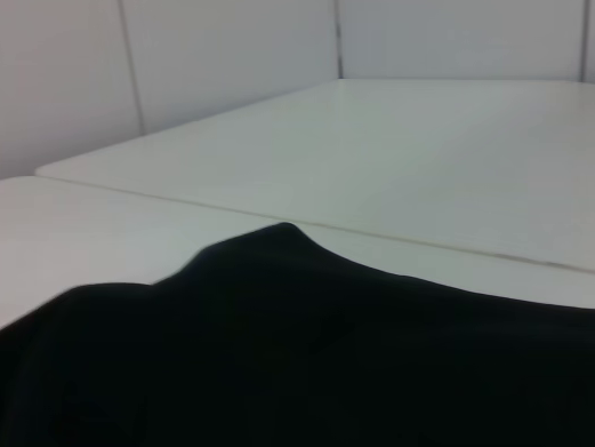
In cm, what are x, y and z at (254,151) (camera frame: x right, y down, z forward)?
(-4.8, -7.9, 76.2)

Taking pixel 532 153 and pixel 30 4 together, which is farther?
pixel 30 4

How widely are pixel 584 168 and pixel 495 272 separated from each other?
230 millimetres

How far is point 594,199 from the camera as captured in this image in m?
0.504

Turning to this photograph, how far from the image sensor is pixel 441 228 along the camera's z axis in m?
0.482

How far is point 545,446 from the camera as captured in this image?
25.9 centimetres

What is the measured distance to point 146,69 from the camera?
0.916 meters

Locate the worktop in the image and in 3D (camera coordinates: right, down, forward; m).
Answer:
(423,161), at (0.119, -0.058, 0.652)

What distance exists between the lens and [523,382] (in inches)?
11.35

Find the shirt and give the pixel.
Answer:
(320, 390)

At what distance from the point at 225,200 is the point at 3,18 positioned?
1.233 feet

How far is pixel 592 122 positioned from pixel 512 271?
40.0 centimetres

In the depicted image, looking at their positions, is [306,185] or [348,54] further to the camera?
[348,54]

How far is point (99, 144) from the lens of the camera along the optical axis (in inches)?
35.00

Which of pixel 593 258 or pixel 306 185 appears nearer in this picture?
pixel 593 258

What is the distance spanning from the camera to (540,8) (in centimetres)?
92.2

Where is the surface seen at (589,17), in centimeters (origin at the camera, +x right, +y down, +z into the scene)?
(37.4, -26.3, 88.7)

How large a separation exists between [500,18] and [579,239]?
2.002ft

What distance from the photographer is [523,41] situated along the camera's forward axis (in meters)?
0.952
